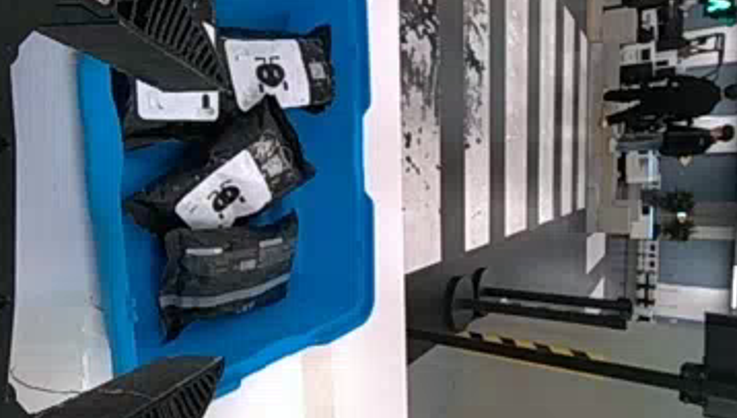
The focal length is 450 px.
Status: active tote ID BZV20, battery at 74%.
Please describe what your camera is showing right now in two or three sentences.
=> A blue bin holding several dark plastic packages, some with white labels, sits between the black fingers of my gripper. Beyond the bin is a floor with broad pale and dark stripes, with people in dark clothing in the background. The view appears turned on its side, and a black post and a bar with yellow-and-black striping are also visible.
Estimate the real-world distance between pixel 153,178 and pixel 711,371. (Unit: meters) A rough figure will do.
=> ~1.6 metres
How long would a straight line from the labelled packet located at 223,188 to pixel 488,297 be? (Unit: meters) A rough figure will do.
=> ~2.9 metres
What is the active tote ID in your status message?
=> The active tote ID is BZV20.
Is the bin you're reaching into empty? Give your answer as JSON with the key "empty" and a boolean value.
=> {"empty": false}
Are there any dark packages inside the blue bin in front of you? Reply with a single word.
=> Yes
